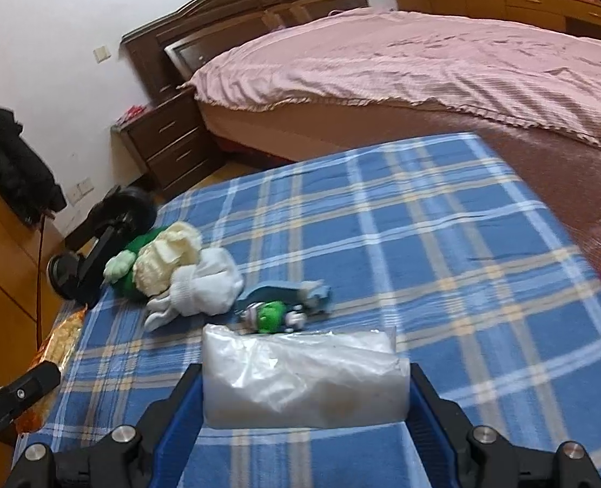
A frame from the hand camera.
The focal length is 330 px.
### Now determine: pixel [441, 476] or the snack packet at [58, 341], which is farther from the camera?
Looks like the snack packet at [58, 341].

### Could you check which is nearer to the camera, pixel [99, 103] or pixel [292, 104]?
The nearer one is pixel [292, 104].

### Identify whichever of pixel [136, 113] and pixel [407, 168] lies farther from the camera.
Pixel [136, 113], by depth.

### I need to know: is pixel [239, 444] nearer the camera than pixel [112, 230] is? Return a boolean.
true

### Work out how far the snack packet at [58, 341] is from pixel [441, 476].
Best guess: 23.0 cm.

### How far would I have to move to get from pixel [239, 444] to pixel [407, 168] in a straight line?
That's roughly 30.7 cm.

